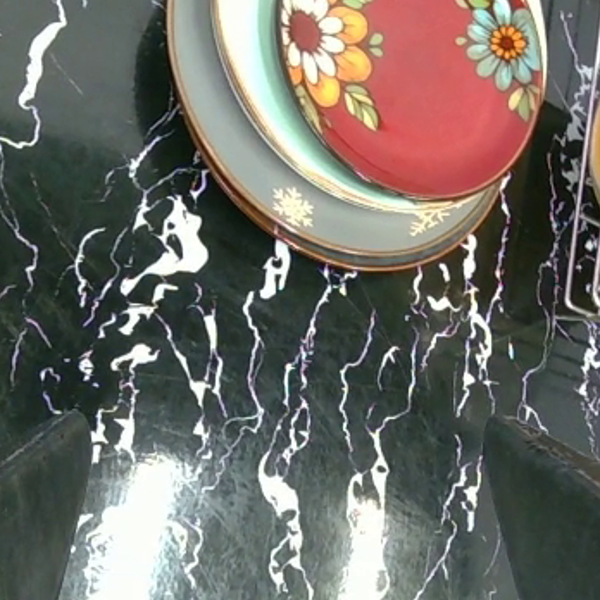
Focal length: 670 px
I need to move sideways to line up with the red floral plate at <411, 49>, and the move is 5.9 cm to the right.
For the fingertips to be even with the red floral plate, the arm must advance 26.9 cm.
Moving straight along its axis, the tool tip reaches the level of the snowflake at <288, 204> after 18.8 cm.
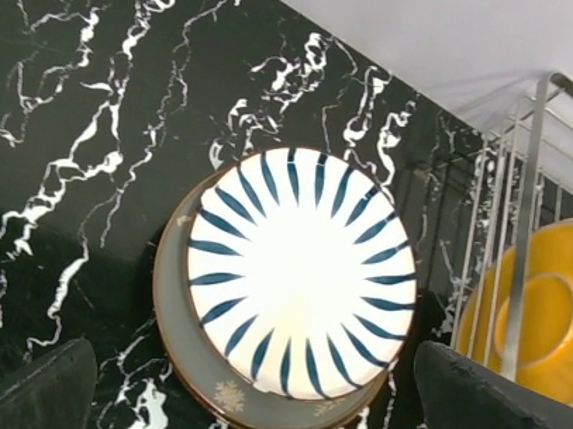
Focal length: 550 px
I need to move sideways to line up with the striped plate at <300, 262>, and the move is 2.8 cm to the right.
For the fingertips to be even with the grey snowflake plate at <266, 415>, the arm must advance 10.7 cm.
Moving straight along its axis, the tool tip reaches the level of the striped plate at <300, 262> after 22.0 cm.
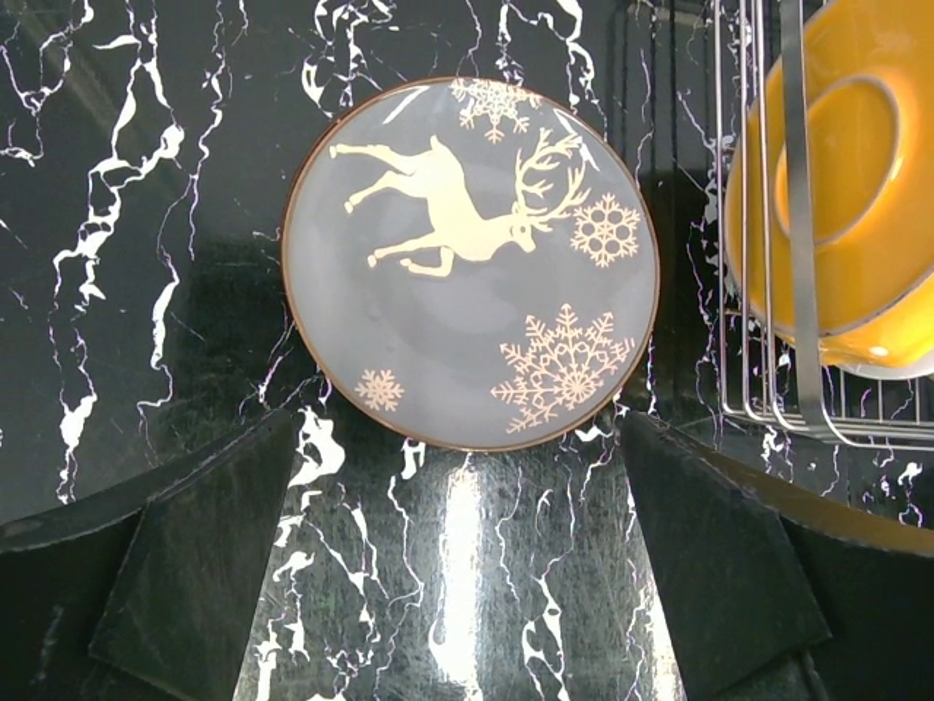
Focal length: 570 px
I need to move sideways to line up with the dish rack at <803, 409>, and the move is 15.8 cm to the right.
For the fingertips to be even with the grey-brown deer plate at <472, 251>, the arm must advance 17.8 cm.
Moving straight along its axis, the tool tip reaches the level of the dish rack after 7.1 cm.
